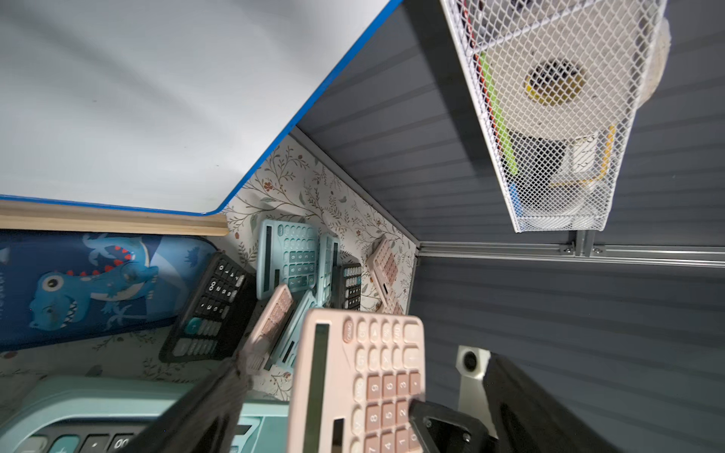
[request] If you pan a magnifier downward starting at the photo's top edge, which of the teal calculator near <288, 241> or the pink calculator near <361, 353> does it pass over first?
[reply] the teal calculator
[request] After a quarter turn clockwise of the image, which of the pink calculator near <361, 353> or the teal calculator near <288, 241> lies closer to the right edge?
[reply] the teal calculator
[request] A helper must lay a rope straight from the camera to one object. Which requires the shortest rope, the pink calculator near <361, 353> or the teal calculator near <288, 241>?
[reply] the pink calculator
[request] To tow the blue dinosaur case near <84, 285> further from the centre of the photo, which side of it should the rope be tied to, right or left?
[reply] left
